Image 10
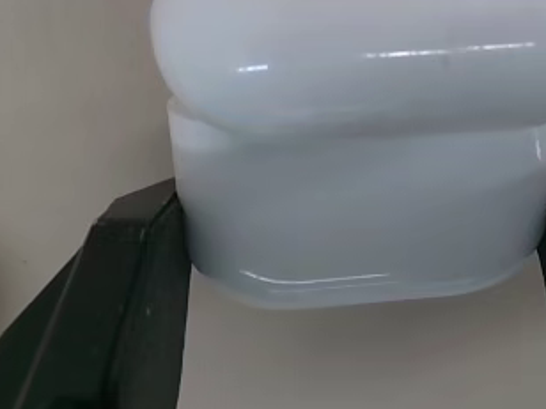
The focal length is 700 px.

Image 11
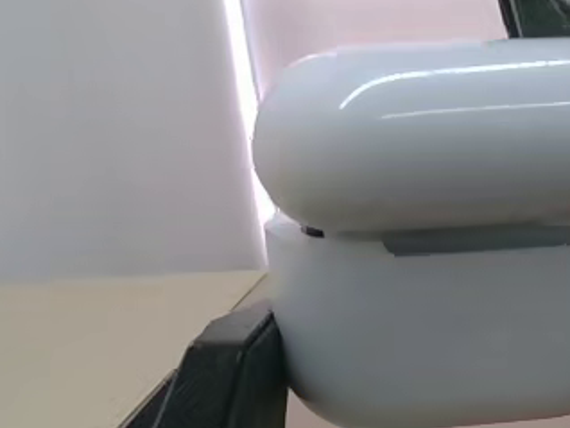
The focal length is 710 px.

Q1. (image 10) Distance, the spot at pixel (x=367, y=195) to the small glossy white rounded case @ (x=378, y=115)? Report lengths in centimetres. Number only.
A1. 1.5

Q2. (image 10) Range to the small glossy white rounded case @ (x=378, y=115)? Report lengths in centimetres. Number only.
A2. 7.1

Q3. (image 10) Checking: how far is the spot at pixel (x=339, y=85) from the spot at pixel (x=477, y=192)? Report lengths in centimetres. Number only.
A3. 2.6

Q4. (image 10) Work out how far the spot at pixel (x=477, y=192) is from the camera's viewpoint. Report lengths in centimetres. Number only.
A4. 8.4

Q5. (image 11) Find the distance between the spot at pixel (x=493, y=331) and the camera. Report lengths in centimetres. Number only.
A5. 8.5

